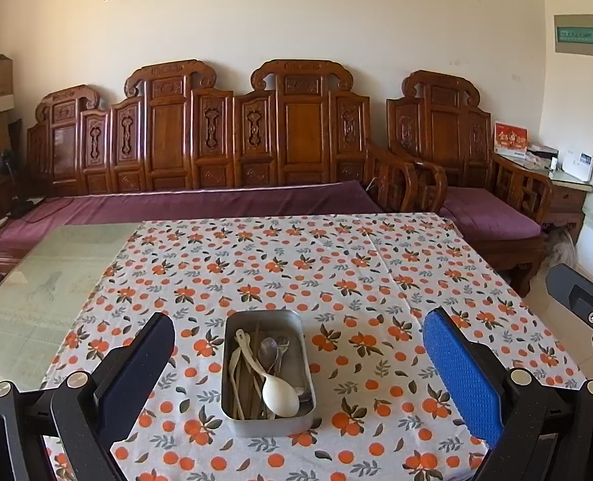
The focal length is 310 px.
**Question:** Which is further off, the spot at pixel column 450, row 23 or the white plastic rice spoon @ column 281, row 396?
**Answer:** the spot at pixel column 450, row 23

**Question:** What's the camera depth reading for the counter @ column 401, row 287? A rough figure will do.
**Answer:** approximately 0.7 meters

**Question:** How far apart, point to point, are the white plastic rice spoon @ column 281, row 396 and the spot at pixel column 345, row 96? A rough figure will do.
**Answer:** approximately 1.5 meters

**Question:** Between the spot at pixel column 422, row 296 and the spot at pixel column 345, row 96, which is at greater depth?
**Answer:** the spot at pixel column 345, row 96

**Question:** How much depth separates the spot at pixel column 213, row 428 from the spot at pixel column 352, row 69? A rough figure will do.
**Answer:** approximately 1.1 meters

**Question:** How far is the counter @ column 401, row 287 from the spot at pixel column 506, row 201? A rough figure will do.
**Answer:** approximately 1.3 meters

**Question:** Range to the spot at pixel column 506, row 201? A rough figure will do.
**Answer:** approximately 1.4 meters

